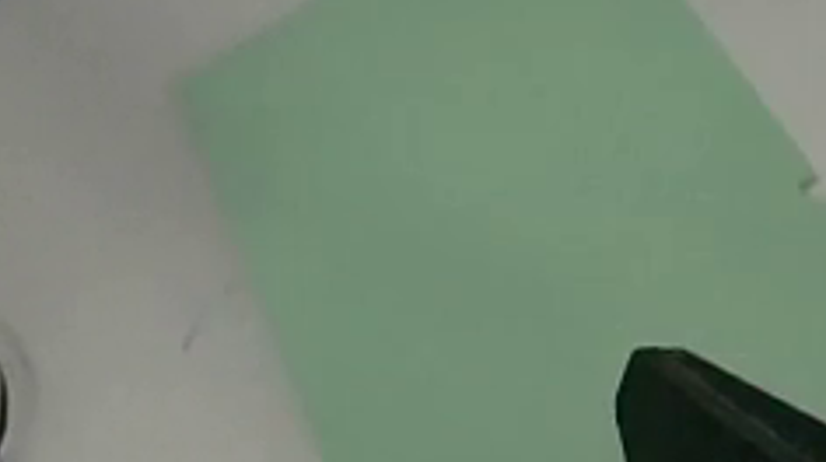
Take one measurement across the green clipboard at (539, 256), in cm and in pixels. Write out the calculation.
Actual span ≈ 22.8 cm
Edges: (291, 381), (786, 133)
Apparent span = √((786 − 291)² + (381 − 133)²) = 554 px
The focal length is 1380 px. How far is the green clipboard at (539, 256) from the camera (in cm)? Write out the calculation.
Distance = focal length × actual span / apparent span = 1380 × 22.8 / 554 = 56.8 cm
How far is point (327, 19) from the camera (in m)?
0.659
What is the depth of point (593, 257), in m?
0.546
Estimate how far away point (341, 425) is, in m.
0.586
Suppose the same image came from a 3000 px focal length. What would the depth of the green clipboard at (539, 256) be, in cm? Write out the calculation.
Distance = focal length × actual span / apparent span = 3000 × 22.8 / 554 = 123.5 cm
